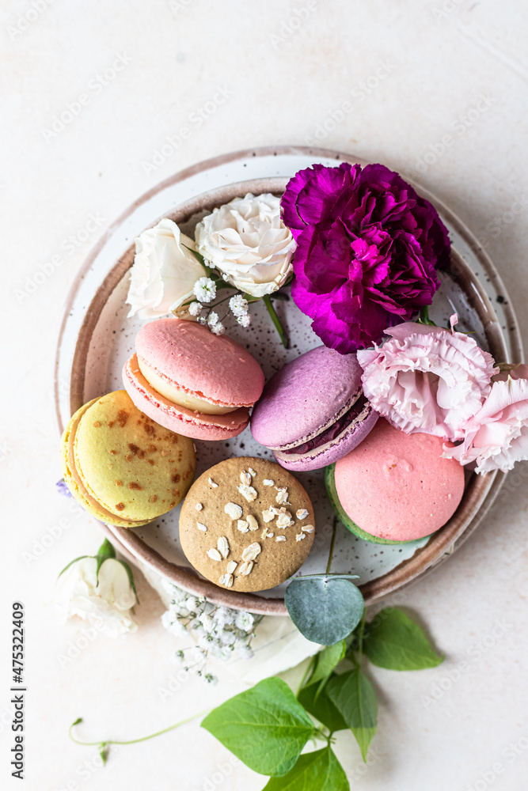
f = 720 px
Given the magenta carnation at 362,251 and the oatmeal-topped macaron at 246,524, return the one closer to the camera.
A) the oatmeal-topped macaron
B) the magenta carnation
B)
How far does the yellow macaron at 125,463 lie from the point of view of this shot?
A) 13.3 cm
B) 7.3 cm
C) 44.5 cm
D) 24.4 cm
D)
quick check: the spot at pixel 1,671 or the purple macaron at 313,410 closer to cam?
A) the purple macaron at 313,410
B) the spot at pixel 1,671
A)
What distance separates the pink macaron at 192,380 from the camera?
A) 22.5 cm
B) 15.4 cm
A)
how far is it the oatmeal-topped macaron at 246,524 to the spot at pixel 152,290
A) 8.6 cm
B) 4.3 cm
A)
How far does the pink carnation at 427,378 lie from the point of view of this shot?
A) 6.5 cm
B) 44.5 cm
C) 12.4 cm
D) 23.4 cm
D)
